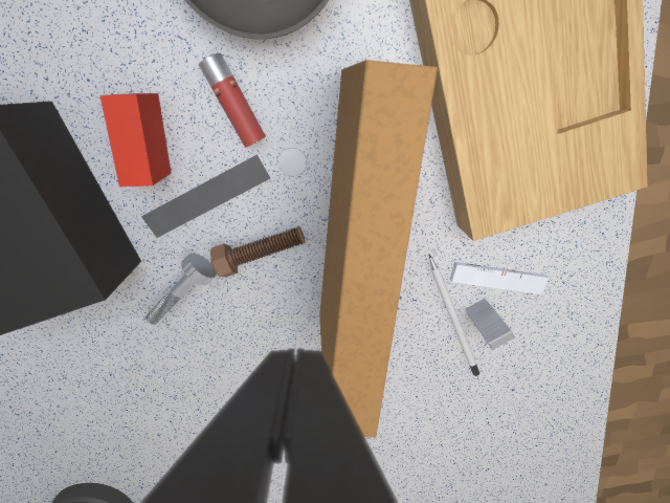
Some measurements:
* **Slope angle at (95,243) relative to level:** 90 deg
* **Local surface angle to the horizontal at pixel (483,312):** 90 deg
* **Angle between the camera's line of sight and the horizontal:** 68 deg
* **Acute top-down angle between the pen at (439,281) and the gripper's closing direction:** 66 deg
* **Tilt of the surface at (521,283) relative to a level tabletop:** 0 deg
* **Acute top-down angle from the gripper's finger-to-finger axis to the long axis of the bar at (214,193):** 26 deg
